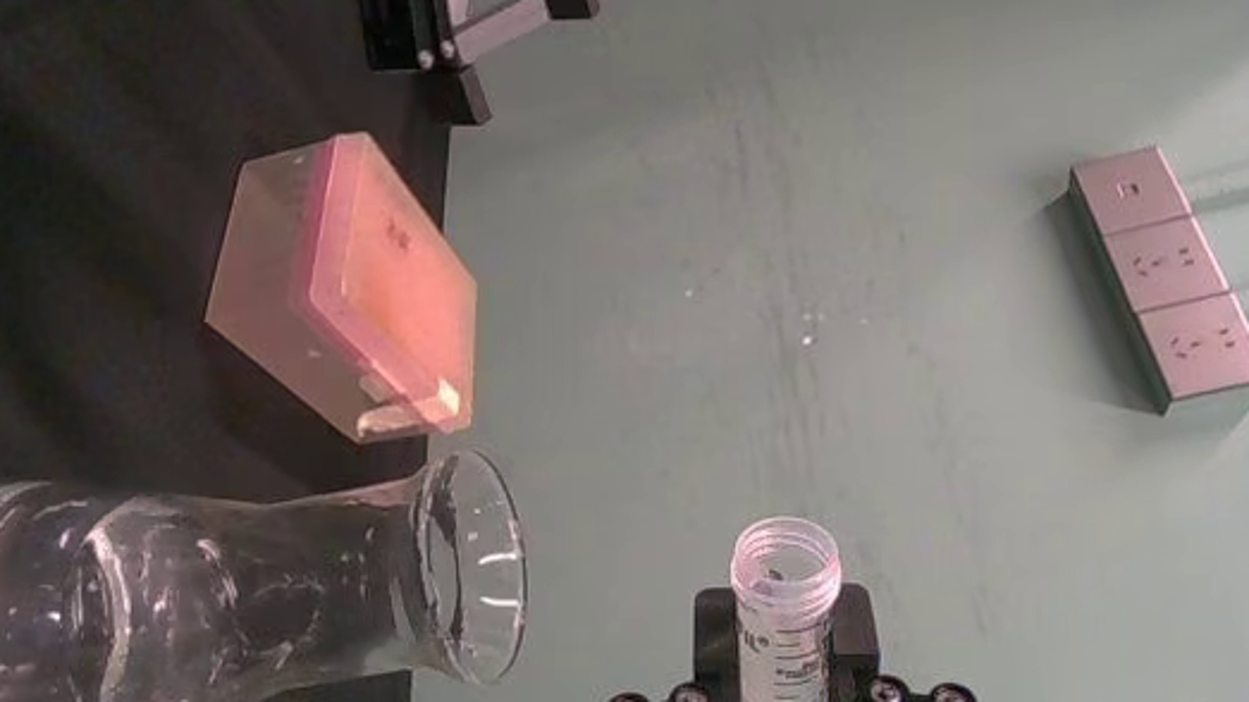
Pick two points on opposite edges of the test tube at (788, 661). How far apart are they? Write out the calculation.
Actual span ≈ 1.4 cm
Edge pixels: (739, 661), (827, 661)
Span in pixels = 827 − 739 = 88 px
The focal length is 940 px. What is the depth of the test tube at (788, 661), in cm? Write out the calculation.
Depth = focal length × actual span ÷ span in pixels = 940 × 1.4 ÷ 88 = 15.0 cm
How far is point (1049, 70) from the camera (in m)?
0.993
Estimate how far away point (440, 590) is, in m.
0.157
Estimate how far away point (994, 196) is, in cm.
92.4
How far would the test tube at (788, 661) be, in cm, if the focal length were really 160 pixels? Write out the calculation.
Depth = focal length × actual span ÷ span in pixels = 160 × 1.4 ÷ 88 = 2.5 cm
